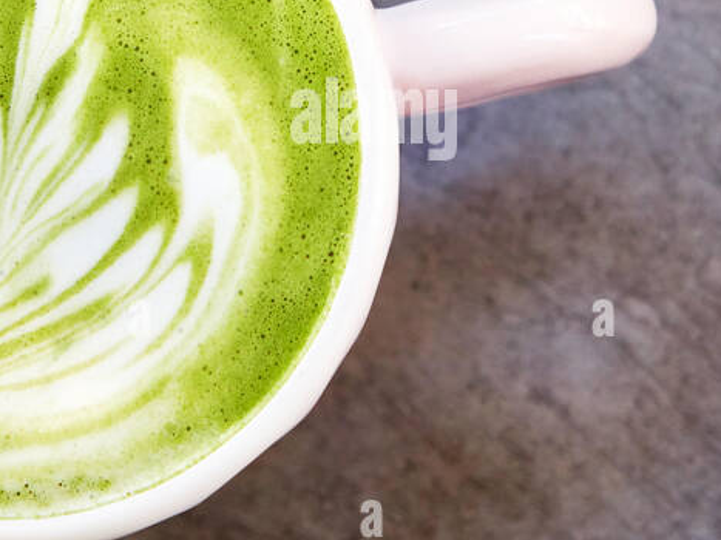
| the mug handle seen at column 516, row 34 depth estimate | 27.8 cm |
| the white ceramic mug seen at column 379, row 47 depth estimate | 27.5 cm |
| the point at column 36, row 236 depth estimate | 27.3 cm |
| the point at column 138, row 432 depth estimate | 27.3 cm |
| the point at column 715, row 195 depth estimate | 34.8 cm |
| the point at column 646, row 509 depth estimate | 34.8 cm |
